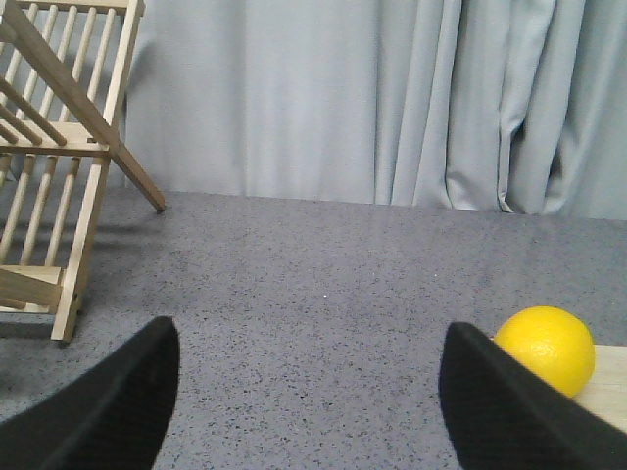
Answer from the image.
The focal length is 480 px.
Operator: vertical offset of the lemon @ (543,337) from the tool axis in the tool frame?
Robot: Down: 131 mm
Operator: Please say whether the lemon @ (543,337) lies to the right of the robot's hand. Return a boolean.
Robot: True
